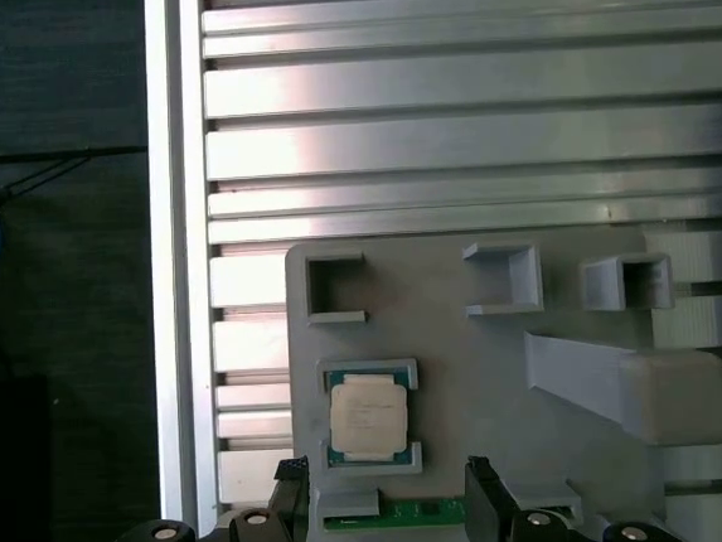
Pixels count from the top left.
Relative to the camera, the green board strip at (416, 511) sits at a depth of 10.9 inches.
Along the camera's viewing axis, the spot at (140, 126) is 46.9 inches out.
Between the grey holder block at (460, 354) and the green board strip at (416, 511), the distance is 3.6 inches.
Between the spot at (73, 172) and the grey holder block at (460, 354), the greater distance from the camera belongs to the spot at (73, 172).
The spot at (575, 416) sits 11.6 inches from the camera.
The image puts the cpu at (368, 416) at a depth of 11.1 inches.
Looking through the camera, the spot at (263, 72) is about 12.6 inches away.
